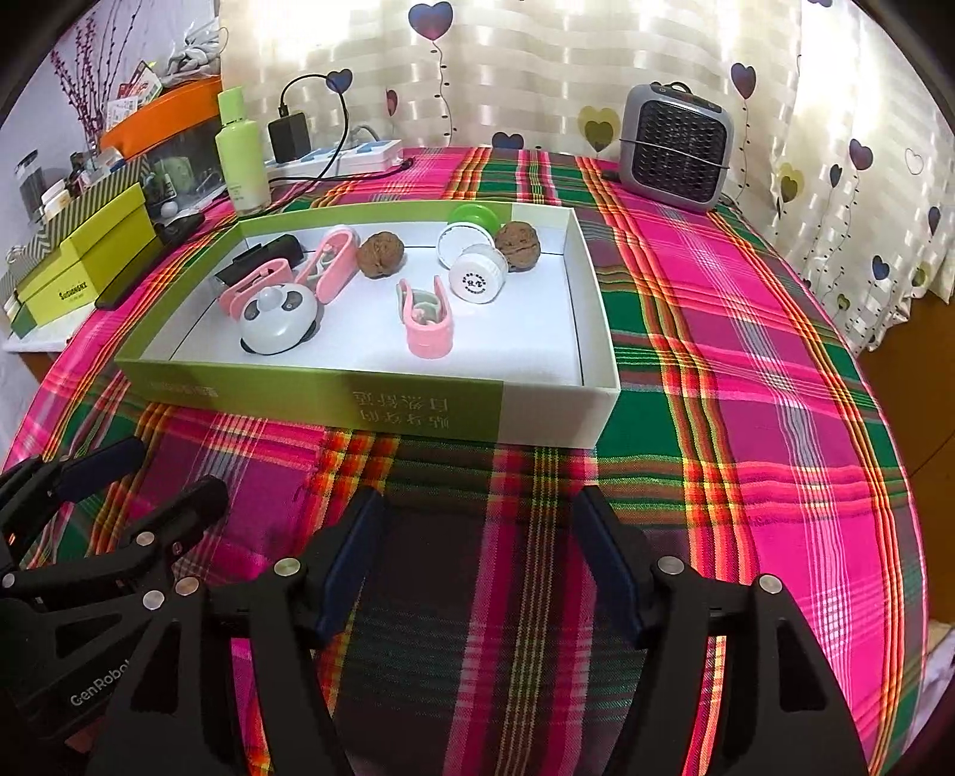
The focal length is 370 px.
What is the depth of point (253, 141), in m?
0.258
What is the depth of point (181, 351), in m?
0.172
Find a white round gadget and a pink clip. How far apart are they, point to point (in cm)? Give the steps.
White round gadget: pixel (280, 319), depth: about 16.2 cm
Pink clip: pixel (425, 313), depth: about 16.2 cm
Difference in the image plane: about 7.5 cm
Depth difference = 16.2 - 16.2 = 0.0 cm
Distance = sqrt(difference in the image plane^2 + depth difference^2) = sqrt(7.5^2 + 0.0^2) = 7.5 cm
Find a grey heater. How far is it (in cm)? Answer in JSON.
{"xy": [674, 135], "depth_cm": 24.9}
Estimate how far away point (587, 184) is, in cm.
33.2
